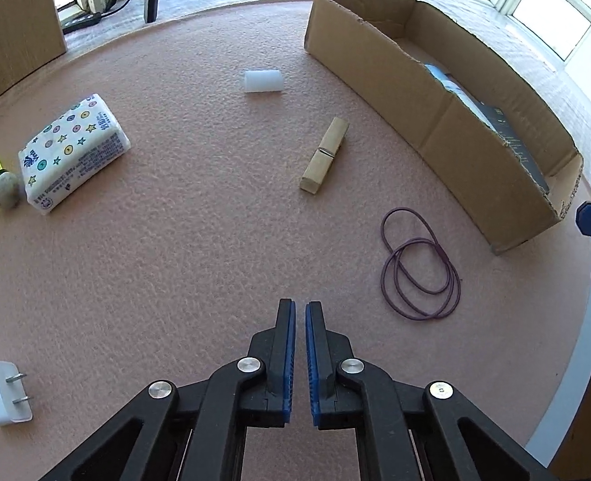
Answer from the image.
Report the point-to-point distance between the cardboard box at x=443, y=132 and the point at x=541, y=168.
0.180 metres.

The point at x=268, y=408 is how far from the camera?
0.069 metres.

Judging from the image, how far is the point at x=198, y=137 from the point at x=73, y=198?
0.094 metres.

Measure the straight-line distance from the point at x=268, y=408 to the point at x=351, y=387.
0.024 metres.

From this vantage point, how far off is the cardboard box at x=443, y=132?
0.163 metres.

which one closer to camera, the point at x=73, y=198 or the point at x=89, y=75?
The point at x=73, y=198.

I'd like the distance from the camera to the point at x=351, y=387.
0.074 metres.

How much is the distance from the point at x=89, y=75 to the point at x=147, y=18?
0.116 metres.

